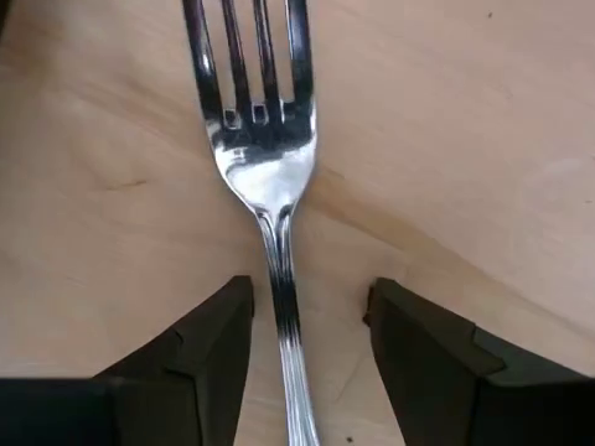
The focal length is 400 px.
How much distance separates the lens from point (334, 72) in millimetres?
90

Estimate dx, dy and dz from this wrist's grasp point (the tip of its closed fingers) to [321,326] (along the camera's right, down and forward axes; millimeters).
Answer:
(4, 5, -11)

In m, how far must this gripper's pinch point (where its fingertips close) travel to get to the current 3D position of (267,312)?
0.015

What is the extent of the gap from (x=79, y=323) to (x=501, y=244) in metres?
0.104

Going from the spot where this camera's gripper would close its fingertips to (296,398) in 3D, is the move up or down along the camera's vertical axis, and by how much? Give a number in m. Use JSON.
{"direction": "down", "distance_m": 0.024}

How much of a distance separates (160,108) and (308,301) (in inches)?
2.24

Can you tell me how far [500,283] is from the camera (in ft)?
0.322

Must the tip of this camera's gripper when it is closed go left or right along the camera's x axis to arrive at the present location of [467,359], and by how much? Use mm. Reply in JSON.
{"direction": "right", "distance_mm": 25}

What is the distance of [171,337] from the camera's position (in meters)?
0.068

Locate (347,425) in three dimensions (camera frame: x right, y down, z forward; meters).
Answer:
(0.013, 0.052, 0.103)

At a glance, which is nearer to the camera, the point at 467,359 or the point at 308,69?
the point at 467,359

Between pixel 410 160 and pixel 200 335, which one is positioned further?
pixel 410 160

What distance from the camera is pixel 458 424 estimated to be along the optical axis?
6.6 cm

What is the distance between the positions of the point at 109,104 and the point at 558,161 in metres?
0.103

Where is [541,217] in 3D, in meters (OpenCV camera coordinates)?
(0.056, -0.001, 0.096)

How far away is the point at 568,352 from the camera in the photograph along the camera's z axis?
101 mm

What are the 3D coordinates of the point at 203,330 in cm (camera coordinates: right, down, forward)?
(-1.7, 1.9, 7.1)

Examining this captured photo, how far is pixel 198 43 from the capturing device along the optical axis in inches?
3.45

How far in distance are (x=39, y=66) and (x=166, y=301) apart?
0.062m

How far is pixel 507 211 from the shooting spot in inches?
3.76

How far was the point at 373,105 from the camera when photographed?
0.091m

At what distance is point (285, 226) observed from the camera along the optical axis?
94mm

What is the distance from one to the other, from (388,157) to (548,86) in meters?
0.038

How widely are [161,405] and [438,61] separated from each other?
8.6 cm
